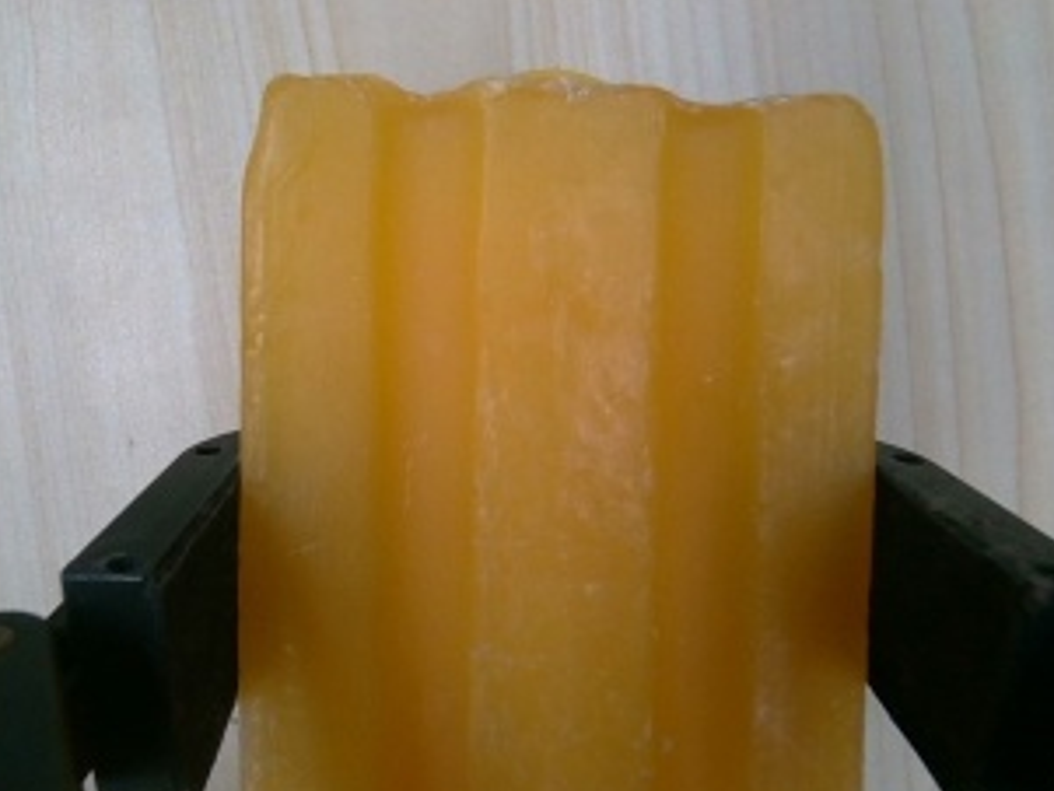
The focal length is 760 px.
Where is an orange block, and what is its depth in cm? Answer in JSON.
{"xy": [562, 470], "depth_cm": 7.4}
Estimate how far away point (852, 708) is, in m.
0.076
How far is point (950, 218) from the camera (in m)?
0.173
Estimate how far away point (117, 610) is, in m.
0.063
